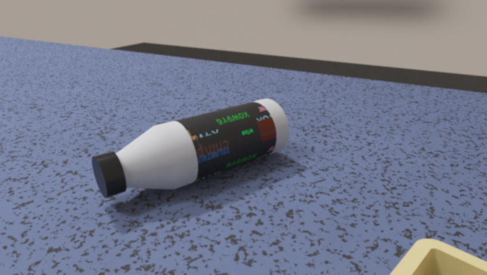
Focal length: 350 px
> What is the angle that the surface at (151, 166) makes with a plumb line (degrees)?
17°
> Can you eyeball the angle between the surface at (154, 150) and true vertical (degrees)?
43°
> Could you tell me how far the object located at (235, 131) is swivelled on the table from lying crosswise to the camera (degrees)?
37°
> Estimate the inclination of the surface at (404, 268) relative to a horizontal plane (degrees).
0°
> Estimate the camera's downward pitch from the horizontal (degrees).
24°
